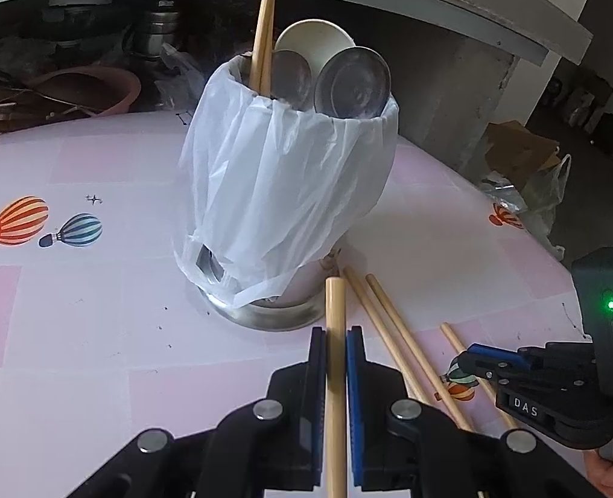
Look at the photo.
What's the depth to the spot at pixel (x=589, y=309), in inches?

I'd say 5.9 inches.

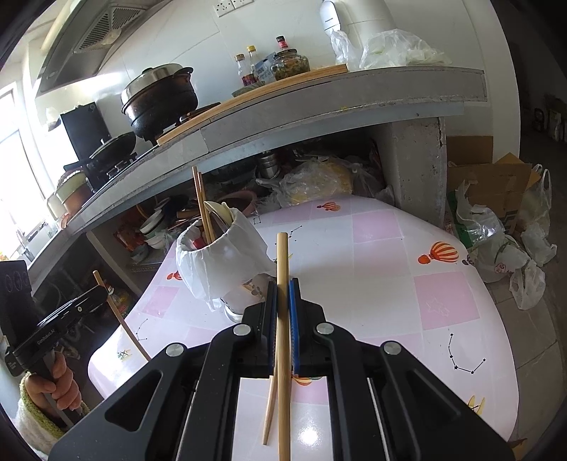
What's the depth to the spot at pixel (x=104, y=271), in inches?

I'd say 47.6 inches.

